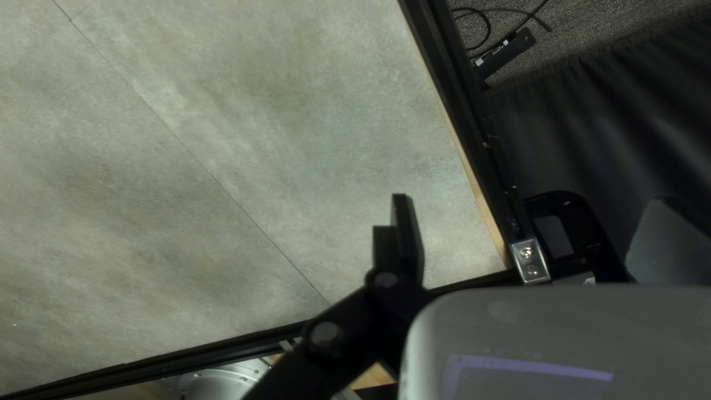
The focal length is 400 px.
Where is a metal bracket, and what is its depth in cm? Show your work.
Location: (527, 253)
Edges: (516, 266), (543, 257)
Span in pixels = √((543 - 516)² + (266 - 257)²) = 28 px
True span ≈ 2.0 cm
Distance from the camera = focal length × true span / span in pixels = 400 × 2.0 / 28 = 28.6 cm
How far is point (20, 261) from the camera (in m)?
0.37
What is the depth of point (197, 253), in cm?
34.0
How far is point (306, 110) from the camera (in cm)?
24.3
